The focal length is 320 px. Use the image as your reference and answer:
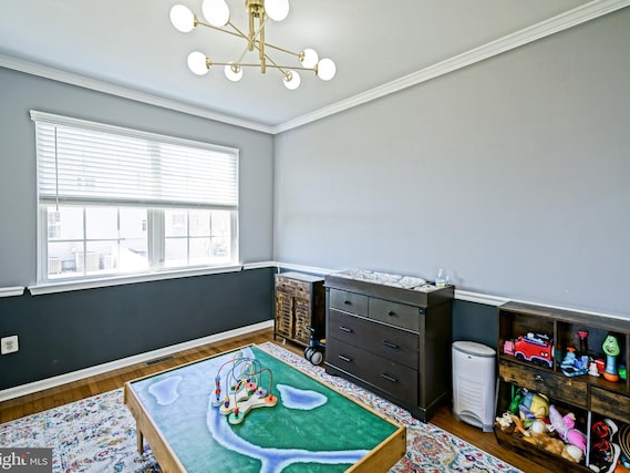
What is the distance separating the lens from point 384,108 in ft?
9.88

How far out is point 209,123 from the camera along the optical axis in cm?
375

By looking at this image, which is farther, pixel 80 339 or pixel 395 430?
pixel 80 339

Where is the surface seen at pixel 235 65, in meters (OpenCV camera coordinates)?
(-0.44, -0.96, 1.81)

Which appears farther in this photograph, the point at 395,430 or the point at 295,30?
the point at 295,30

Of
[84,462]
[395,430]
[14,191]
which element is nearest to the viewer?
[395,430]

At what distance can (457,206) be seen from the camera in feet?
8.23

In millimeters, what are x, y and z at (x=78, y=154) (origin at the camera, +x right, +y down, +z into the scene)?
(-2100, -729, 2940)

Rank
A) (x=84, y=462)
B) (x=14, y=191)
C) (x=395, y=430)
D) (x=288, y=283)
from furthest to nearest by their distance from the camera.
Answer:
1. (x=288, y=283)
2. (x=14, y=191)
3. (x=84, y=462)
4. (x=395, y=430)

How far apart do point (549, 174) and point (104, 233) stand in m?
3.73

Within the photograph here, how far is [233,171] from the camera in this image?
13.1 ft

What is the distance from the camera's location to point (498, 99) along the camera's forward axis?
2.25 metres

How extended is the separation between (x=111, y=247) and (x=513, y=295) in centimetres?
353

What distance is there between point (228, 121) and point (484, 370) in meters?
3.60

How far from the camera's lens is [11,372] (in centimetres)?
268

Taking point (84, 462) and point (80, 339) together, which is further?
point (80, 339)

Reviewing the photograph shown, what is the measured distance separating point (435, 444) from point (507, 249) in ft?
4.60

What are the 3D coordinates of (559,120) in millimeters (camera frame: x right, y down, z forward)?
(1578, -749, 1976)

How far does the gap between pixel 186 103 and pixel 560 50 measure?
10.9 feet

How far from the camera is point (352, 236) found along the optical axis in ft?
11.0

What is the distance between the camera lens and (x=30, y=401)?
104 inches

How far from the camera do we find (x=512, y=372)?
1.95 m

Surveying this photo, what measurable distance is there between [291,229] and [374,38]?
2.43 m
